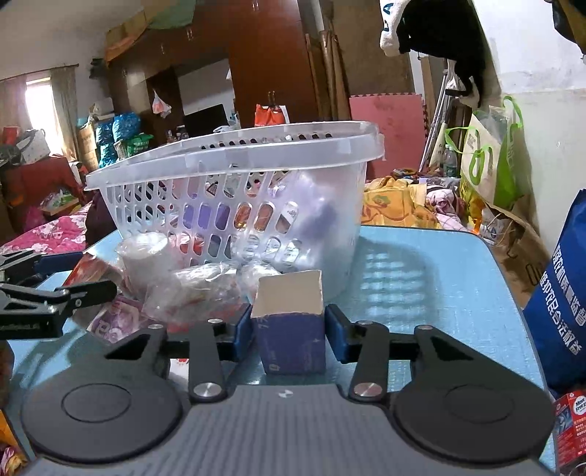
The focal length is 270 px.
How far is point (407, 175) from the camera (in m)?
1.50
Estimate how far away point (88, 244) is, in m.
1.09
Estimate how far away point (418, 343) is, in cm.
7.9
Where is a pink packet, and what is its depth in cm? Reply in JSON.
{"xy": [113, 322], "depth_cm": 16.9}
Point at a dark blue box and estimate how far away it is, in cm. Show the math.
Location: (293, 340)
Edges: (256, 326), (324, 321)
Size in the image = sqrt((324 - 256)^2 + (326 - 321)^2) = 68 px
Physical size ≈ 2.9 cm
Distance = focal length * physical size / size in the image = 270 * 2.9 / 68 = 11.5 cm
